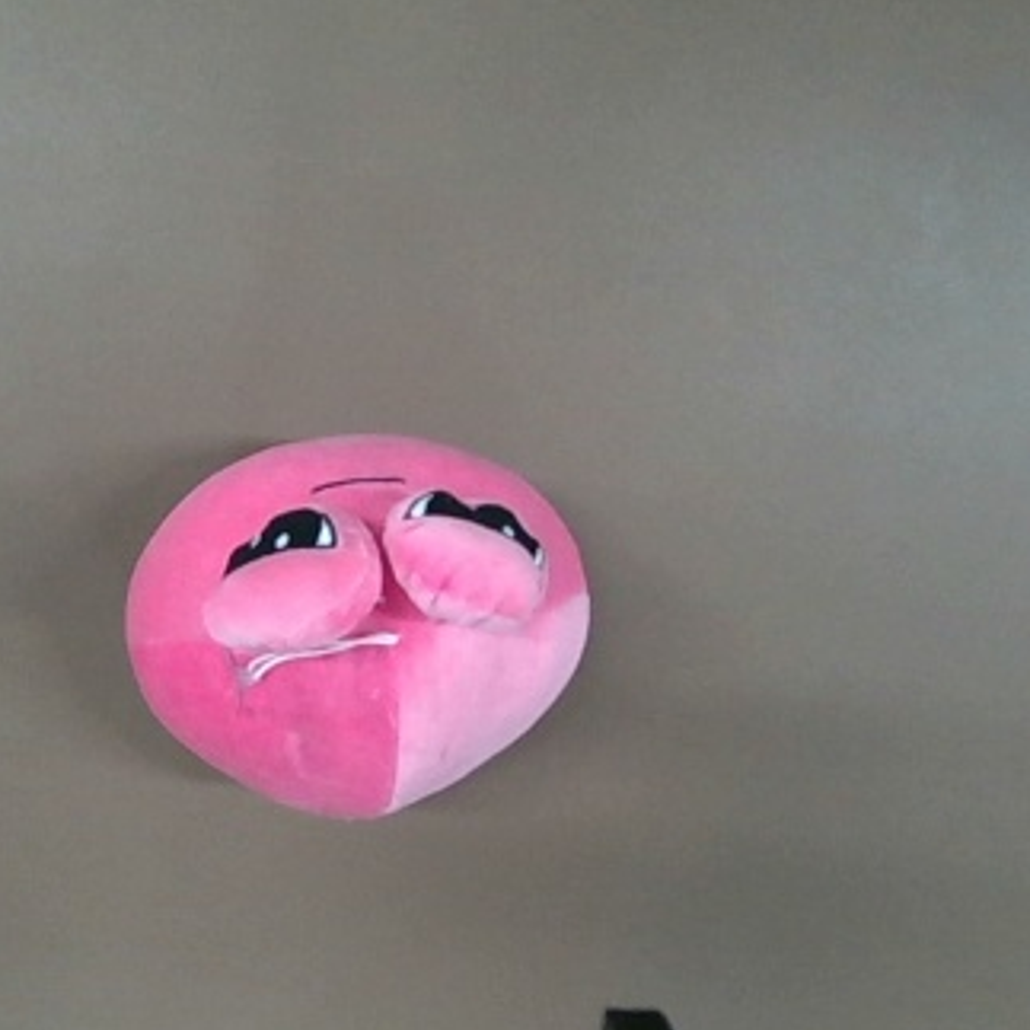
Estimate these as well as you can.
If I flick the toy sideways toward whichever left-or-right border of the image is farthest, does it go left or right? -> right
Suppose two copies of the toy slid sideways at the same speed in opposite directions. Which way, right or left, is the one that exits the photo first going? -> left
